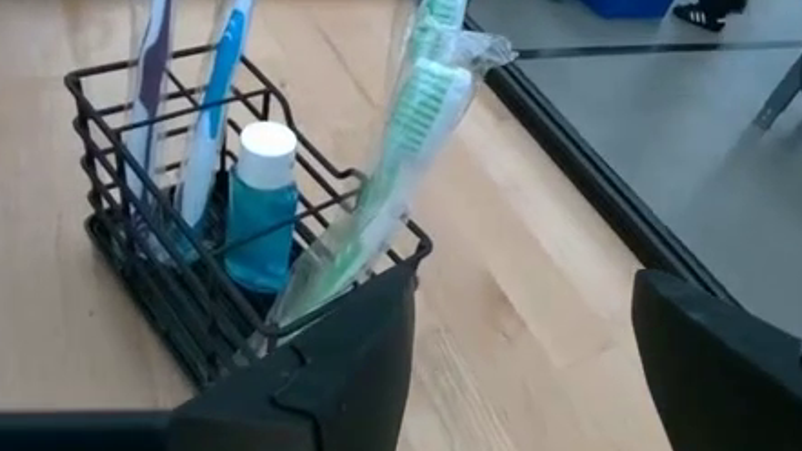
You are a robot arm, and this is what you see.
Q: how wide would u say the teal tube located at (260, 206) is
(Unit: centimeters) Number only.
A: 2.9
